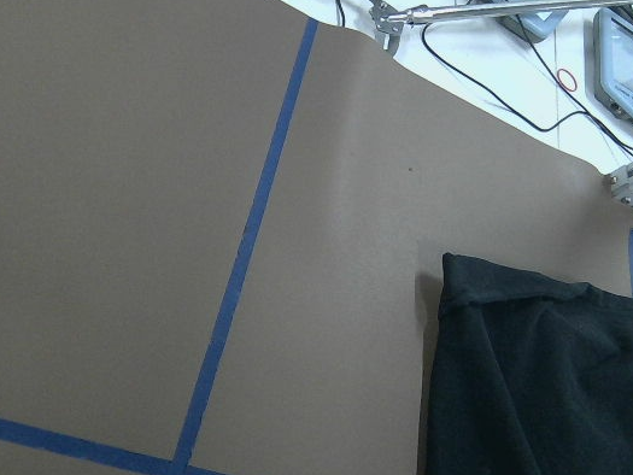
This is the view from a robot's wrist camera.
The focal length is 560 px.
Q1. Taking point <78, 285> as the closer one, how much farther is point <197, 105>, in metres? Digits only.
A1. 0.088

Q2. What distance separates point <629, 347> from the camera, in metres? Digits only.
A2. 0.506

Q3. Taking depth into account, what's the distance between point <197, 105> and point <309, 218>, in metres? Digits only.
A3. 0.119

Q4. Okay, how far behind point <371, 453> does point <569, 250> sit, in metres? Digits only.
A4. 0.171

